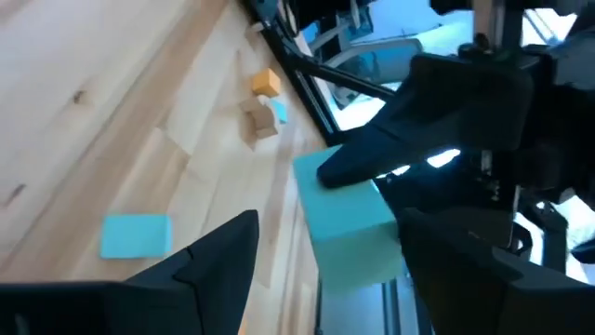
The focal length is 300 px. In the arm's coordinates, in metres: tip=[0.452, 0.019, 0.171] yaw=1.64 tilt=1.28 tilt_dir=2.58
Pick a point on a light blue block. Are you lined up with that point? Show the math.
Light blue block: at (135, 234)
Where the gripper would land if it went straight down: (328, 223)
Gap right in the image ≈ 0.033 m (measured parallel to the ground, though from here the point appears left of the landing spot)
Gap up in the image ≈ 0.031 m (measured parallel to the ground, though from here the point appears below the landing spot)
Image right, in the arm's axes = (cos(yaw), sin(yaw)) = (cos(1.64), sin(1.64)) = (-0.069, 0.998)
Image up, in the arm's axes = (-sin(yaw), cos(yaw)) = (-0.998, -0.069)
Move = gap right * image right + gap up * image up = 0.033 * (-0.069, 0.998) + 0.031 * (-0.998, -0.069) = (-0.033, 0.031) m
Goal = tip + move = (0.452, 0.019) + (-0.033, 0.031) = (0.419, 0.050) m
Distance to move = sqrt((-0.033)^2 + 0.031^2) = 0.045 m
Lined up (within 0.02 m)? 0.045 >= 0.02, so no
